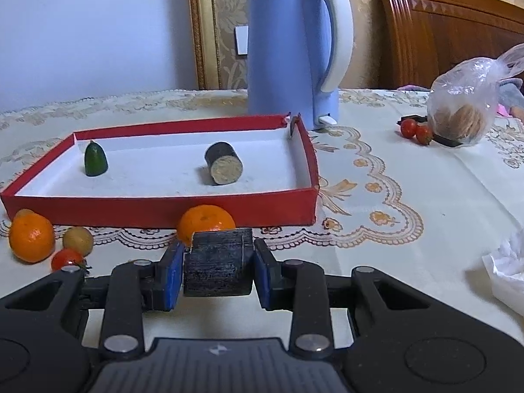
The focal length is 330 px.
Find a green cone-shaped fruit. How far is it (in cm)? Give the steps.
Location: (96, 160)
Edge pixels: (94, 142), (97, 176)
Span in the image = √((97 − 94)² + (176 − 142)²) = 34 px
True span ≈ 4.1 cm
Depth = focal length × true span ÷ span in the image = 330 × 4.1 ÷ 34 = 39.8 cm
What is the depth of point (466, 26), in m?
0.88
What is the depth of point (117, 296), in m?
0.07
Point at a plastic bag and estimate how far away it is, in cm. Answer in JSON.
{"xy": [465, 106], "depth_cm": 33.3}
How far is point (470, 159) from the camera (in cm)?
33.0
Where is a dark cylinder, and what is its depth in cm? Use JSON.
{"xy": [223, 163], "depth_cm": 32.4}
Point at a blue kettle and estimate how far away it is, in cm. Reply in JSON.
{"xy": [291, 49], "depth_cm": 42.2}
